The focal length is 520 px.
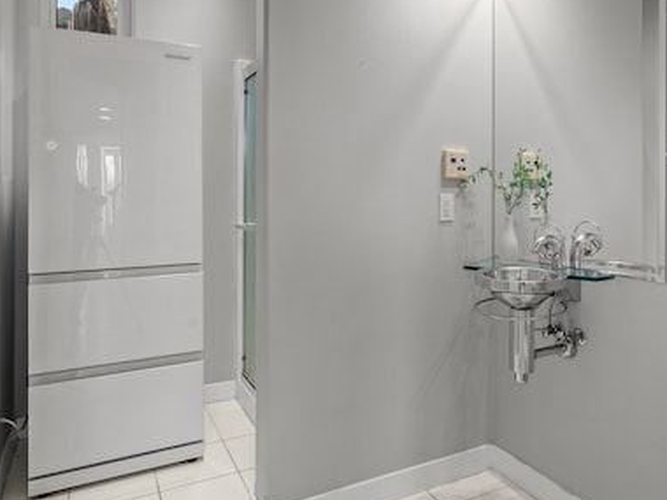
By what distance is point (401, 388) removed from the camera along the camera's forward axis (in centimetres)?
225

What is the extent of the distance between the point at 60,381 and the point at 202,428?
0.66 metres

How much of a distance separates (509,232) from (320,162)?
33.2 inches

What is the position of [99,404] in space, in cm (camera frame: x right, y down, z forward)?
(-101, 66, 245)

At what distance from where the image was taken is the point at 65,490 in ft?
8.07

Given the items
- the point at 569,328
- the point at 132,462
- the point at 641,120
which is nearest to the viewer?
the point at 641,120

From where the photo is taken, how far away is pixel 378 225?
7.00 ft

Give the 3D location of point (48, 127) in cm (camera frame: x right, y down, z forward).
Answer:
(-119, -53, 228)

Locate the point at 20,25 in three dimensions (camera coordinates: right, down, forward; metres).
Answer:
(-1.57, -1.14, 2.70)

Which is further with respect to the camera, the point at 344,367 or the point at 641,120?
the point at 344,367

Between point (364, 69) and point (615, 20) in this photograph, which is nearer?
point (615, 20)

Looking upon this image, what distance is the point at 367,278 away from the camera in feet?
7.03

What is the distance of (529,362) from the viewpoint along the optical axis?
189 centimetres

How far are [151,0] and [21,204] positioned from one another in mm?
1296

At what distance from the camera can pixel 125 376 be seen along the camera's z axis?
2.48 meters

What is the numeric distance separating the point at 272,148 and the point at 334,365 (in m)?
0.89

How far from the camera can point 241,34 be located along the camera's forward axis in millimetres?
3162

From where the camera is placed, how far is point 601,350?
186 cm

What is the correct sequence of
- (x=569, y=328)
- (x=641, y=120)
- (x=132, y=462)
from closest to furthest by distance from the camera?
(x=641, y=120)
(x=569, y=328)
(x=132, y=462)

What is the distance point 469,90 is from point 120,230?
5.54ft

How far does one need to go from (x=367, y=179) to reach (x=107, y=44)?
130 centimetres

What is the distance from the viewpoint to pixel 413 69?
213 centimetres
